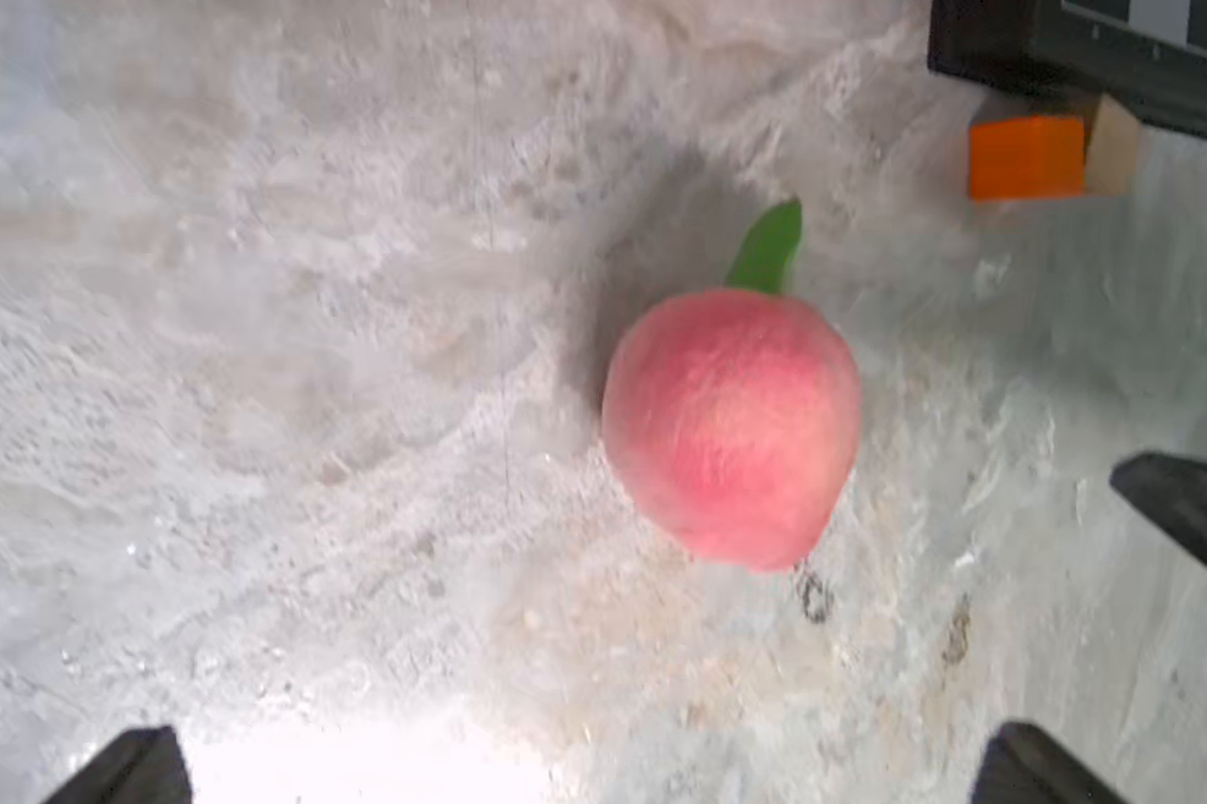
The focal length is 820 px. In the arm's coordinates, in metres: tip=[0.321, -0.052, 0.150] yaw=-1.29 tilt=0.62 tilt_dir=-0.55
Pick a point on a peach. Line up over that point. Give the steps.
Peach: at (730, 387)
Where the gripper would land: (319, 457)
Error right in the image ≈ 0.099 m
Error up in the image ≈ 0.018 m
Image right, in the arm's axes = (cos(yaw), sin(yaw)) = (cos(-1.29), sin(-1.29)) = (0.277, -0.961)
Image up, in the arm's axes = (-sin(yaw), cos(yaw)) = (0.961, 0.277)
Move = error right × image right + error up × image up = 0.099 × (0.277, -0.961) + 0.018 × (0.961, 0.277) = (0.045, -0.090) m
Goal = tip + move = (0.321, -0.052) + (0.045, -0.090) = (0.366, -0.142) m
Length of the move = √(0.045² + (-0.090)²) = 0.101 m
Lined up already (within 0.02 m)? 0.101 ≥ 0.02, so no
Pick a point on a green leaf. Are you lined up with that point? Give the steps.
Green leaf: at (771, 239)
Where the gripper would land: (319, 457)
Error right in the image ≈ 0.152 m
Error up in the image ≈ 0.056 m
Image right, in the arm's axes = (cos(yaw), sin(yaw)) = (cos(-1.29), sin(-1.29)) = (0.277, -0.961)
Image up, in the arm's axes = (-sin(yaw), cos(yaw)) = (0.961, 0.277)
Move = error right × image right + error up × image up = 0.152 × (0.277, -0.961) + 0.056 × (0.961, 0.277) = (0.096, -0.131) m
Goal = tip + move = (0.321, -0.052) + (0.096, -0.131) = (0.417, -0.183) m
Length of the move = √(0.096² + (-0.131)²) = 0.162 m
Lined up (within 0.02 m)? 0.162 ≥ 0.02, so no
